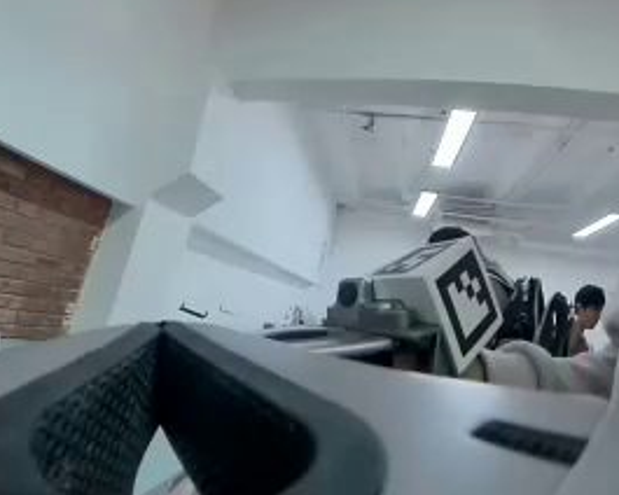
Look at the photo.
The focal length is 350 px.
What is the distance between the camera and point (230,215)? 7.7ft
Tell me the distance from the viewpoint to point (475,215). 19.4ft
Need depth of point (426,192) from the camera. 17.4ft
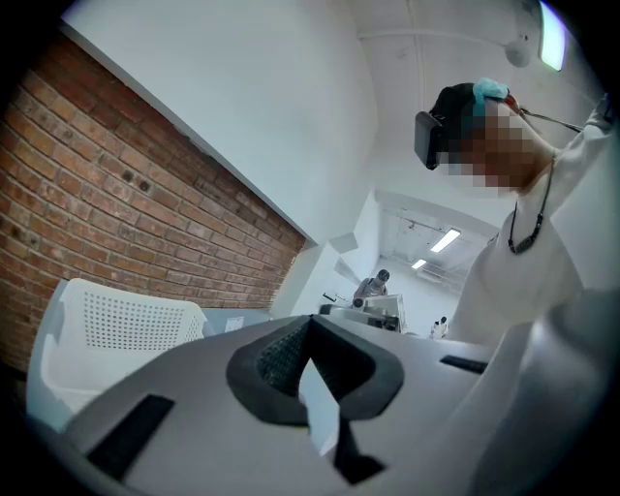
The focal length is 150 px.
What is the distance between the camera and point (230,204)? 2.0ft
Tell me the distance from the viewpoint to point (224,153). 1.3ft
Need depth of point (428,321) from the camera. 14.3ft
